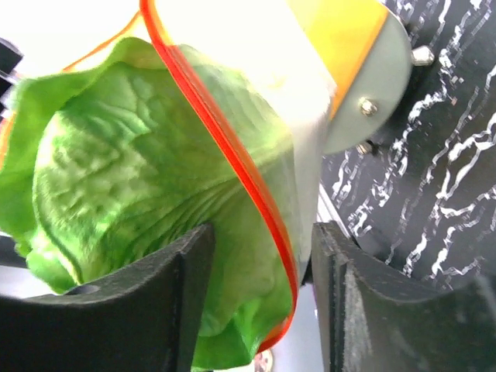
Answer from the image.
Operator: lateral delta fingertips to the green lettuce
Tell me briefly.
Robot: 5.6 cm to the left.
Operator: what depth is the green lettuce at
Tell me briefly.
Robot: Somewhere near 13.2 cm.
